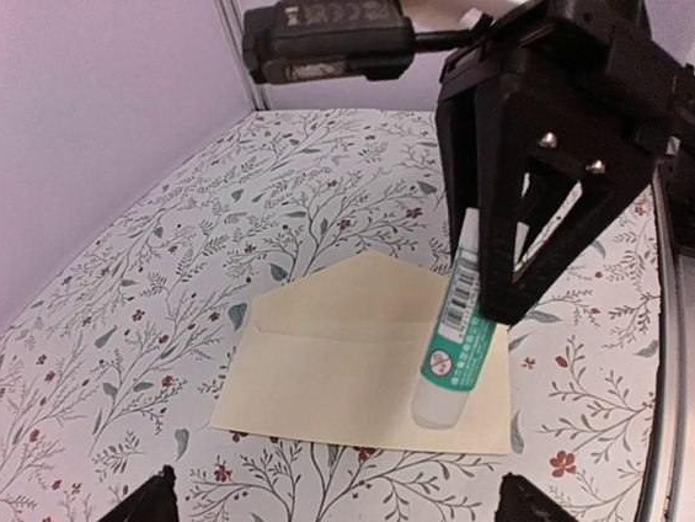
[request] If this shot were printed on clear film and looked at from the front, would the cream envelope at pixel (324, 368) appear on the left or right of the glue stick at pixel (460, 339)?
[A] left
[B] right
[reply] A
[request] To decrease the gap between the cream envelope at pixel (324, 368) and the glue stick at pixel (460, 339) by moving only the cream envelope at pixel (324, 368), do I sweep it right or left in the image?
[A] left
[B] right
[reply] B
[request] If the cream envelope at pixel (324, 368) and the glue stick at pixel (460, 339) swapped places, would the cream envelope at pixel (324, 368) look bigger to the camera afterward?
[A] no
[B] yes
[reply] B
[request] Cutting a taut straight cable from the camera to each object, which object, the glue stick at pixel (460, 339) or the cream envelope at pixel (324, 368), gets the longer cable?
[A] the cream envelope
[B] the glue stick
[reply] A
